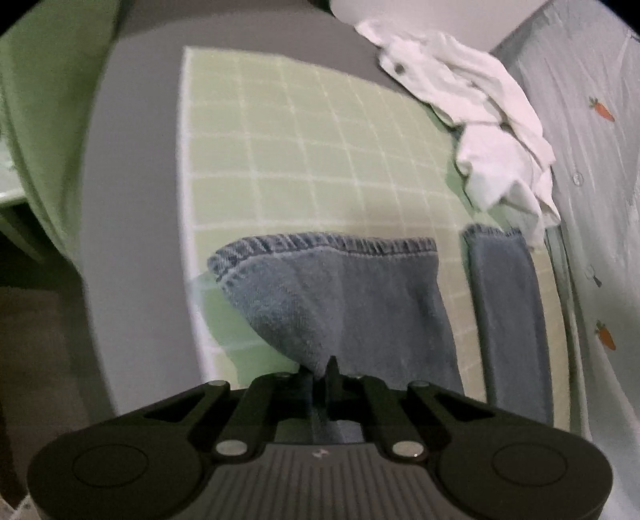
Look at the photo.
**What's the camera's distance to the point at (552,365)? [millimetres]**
419 millimetres

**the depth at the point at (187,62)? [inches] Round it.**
8 inches

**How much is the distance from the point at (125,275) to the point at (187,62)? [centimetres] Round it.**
20 centimetres

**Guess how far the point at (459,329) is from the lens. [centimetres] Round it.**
28 centimetres

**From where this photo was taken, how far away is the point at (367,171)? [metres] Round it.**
0.26 metres

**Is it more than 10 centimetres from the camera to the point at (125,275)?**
Yes

